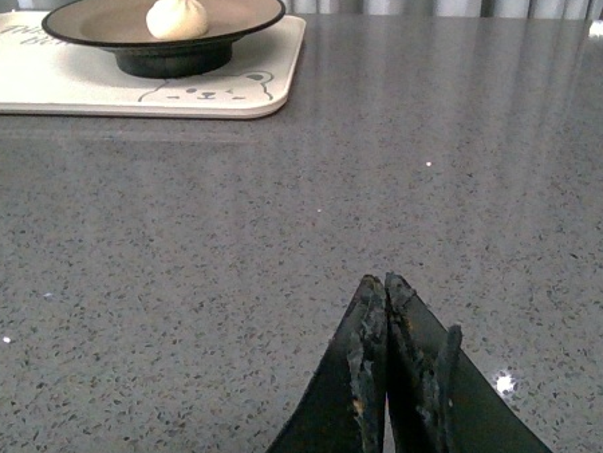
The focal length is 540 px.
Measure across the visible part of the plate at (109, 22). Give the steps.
True size ≈ 18.0 cm
Edges: (60, 39), (274, 24)
Size in pixels = √((274 − 60)² + (39 − 24)²) = 215 px
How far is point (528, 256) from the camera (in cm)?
28.1
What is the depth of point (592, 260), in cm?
27.8
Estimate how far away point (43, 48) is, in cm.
56.0
